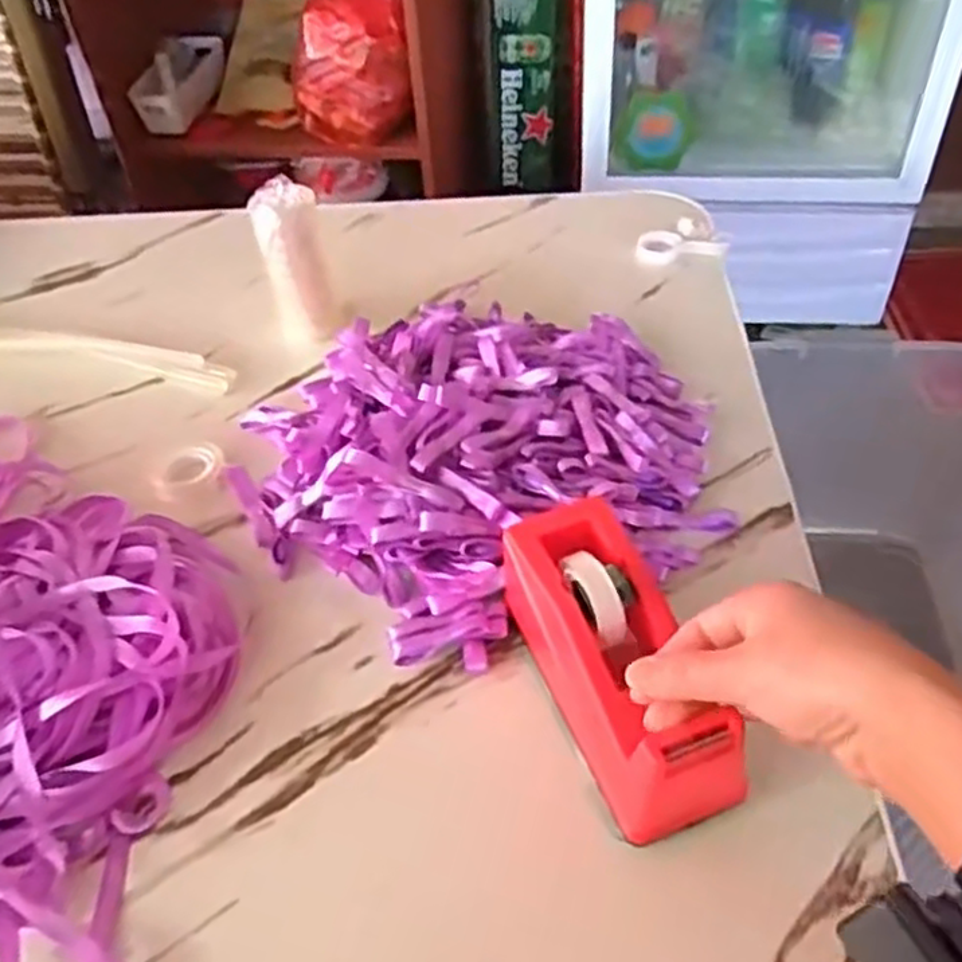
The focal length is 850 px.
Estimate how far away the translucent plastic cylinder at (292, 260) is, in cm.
63.2
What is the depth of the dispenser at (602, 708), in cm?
40.7
